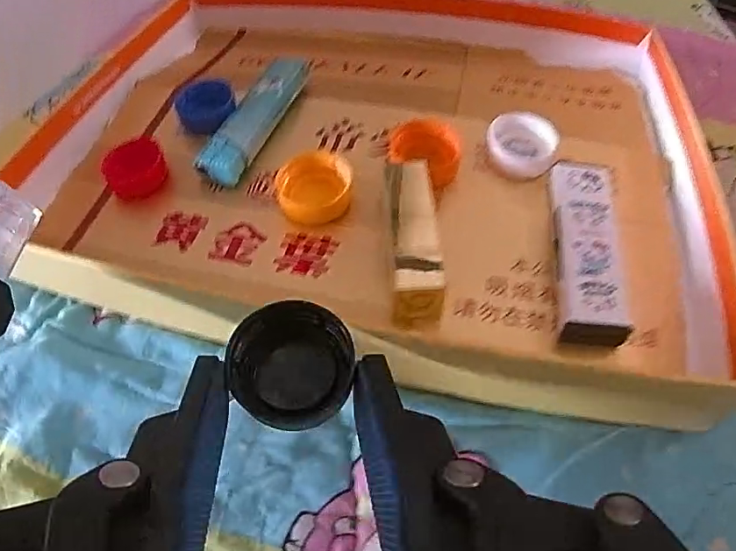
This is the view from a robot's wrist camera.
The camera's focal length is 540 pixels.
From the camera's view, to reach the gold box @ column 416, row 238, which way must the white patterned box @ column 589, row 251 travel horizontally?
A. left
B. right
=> A
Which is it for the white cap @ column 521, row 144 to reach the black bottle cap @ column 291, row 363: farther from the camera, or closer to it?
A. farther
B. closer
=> B
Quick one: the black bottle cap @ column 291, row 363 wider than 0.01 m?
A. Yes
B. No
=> A
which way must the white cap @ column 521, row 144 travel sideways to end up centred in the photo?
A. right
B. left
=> B
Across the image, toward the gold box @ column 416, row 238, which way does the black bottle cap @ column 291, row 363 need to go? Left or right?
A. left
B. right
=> B
